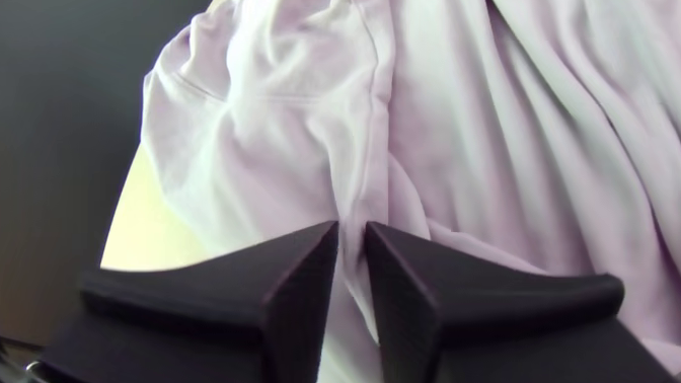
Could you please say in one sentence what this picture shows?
A pair of dark gripper jaws is positioned at a fold of pale pinkish-lilac fabric lying on a light surface.

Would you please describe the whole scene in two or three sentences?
A pale pinkish-lilac piece of fabric with seams and many folds is spread across most of the view. Two black gripper jaws come in from the bottom and meet around a ridge of the cloth. A pale yellowish surface shows beneath the fabric on the left, with a dark area beyond it.

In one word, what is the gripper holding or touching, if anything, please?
Fabric

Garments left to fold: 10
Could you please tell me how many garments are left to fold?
10 garments

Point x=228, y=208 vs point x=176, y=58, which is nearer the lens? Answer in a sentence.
Point x=228, y=208 sits closer.

